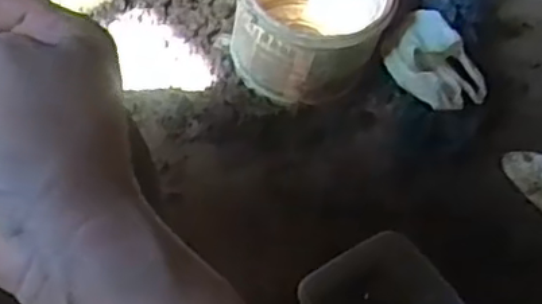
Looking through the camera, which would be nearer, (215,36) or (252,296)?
(252,296)

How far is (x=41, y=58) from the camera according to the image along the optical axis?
10.50 inches

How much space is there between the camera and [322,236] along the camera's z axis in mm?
889

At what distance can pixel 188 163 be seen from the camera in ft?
3.059

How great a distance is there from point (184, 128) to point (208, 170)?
0.214ft

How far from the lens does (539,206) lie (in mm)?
975

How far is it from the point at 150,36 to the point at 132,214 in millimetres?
761

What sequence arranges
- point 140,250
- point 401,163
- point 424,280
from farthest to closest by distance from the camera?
point 401,163
point 424,280
point 140,250

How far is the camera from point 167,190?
0.908 m

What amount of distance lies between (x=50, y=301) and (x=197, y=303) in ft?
0.172

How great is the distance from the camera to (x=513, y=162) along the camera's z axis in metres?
0.973

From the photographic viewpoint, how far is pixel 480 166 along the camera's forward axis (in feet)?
3.306

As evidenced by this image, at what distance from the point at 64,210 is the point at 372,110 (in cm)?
77.4

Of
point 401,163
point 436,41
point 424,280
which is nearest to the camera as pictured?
point 424,280

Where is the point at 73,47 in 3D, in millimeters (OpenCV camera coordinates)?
(-71, -38, 278)

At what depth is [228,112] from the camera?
96.9 centimetres

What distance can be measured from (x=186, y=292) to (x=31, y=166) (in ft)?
0.228

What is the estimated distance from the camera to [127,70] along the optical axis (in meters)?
0.978

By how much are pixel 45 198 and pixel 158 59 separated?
0.746 metres

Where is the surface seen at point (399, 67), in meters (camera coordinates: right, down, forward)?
(0.144, -0.096, 0.934)

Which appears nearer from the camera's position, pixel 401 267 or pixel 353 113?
pixel 401 267

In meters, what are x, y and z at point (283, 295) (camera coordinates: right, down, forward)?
(0.013, 0.153, 0.845)

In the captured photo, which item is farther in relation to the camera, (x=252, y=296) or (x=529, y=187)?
(x=529, y=187)
